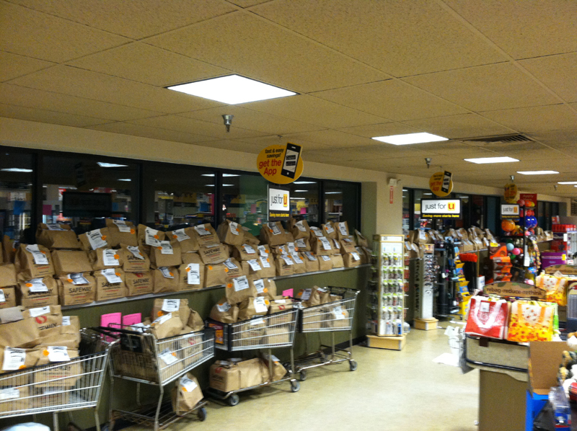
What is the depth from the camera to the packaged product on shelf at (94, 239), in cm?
452.0
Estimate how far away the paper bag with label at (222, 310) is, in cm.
517.2
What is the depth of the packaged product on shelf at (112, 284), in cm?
443.4
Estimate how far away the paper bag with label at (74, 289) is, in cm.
418.0
